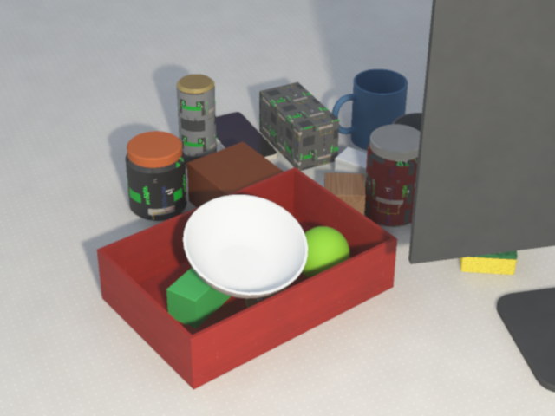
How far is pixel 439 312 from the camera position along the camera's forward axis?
134.4 cm

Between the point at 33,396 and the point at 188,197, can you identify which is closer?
the point at 33,396

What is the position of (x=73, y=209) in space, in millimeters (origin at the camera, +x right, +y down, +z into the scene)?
(-279, 2, 1517)

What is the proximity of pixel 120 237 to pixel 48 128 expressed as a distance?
311 millimetres

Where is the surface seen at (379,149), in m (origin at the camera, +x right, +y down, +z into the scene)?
(0.131, -0.075, 1.428)

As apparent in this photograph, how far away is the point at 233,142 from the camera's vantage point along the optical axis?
164.6 cm

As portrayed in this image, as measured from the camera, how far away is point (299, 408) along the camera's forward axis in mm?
1210

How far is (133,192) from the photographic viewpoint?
58.17 inches

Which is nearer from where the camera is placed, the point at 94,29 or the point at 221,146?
the point at 221,146

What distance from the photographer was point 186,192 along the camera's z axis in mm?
1504

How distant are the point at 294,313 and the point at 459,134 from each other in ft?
1.02

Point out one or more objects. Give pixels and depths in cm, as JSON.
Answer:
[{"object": "bowl", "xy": [244, 246], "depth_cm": 135.3}, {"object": "can", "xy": [197, 116], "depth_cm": 153.9}]

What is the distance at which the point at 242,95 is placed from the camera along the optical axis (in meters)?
1.78

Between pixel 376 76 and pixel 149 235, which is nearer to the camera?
pixel 149 235

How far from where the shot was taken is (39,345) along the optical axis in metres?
1.29

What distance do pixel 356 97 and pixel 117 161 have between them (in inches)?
14.19

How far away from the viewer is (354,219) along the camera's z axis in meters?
1.39

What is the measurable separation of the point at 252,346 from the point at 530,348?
0.32 m
